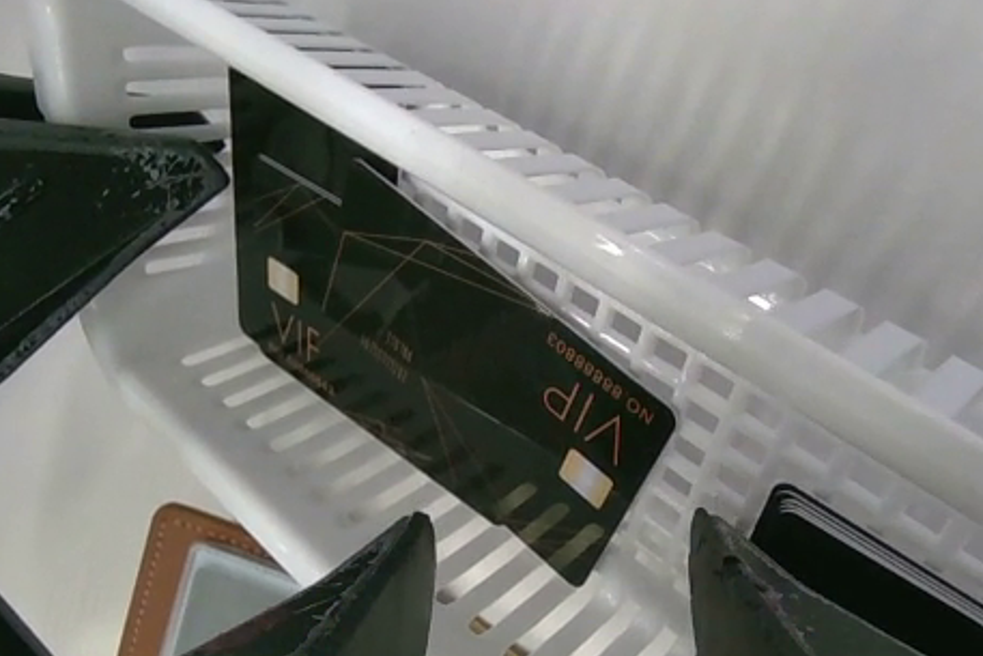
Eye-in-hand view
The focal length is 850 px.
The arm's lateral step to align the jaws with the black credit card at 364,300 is 4 centimeters to the left.
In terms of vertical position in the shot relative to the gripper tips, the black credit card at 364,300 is further up.
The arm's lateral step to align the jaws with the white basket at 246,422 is 8 centimeters to the left.
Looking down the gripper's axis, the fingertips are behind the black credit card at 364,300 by 6 centimeters.
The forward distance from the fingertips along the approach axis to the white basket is 5 centimeters.
